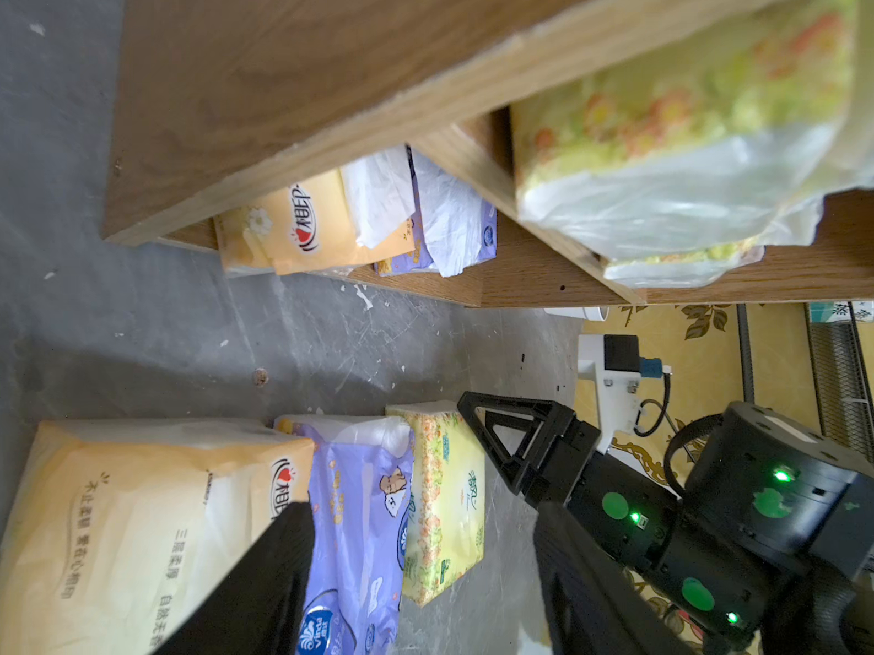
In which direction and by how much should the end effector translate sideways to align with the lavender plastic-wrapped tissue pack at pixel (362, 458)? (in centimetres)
3.3 to the left

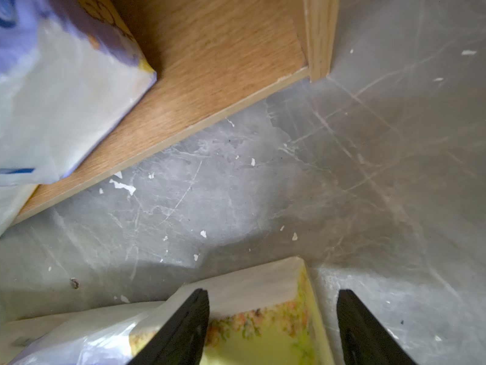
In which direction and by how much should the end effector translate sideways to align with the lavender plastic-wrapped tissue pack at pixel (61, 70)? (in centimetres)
8.5 to the left

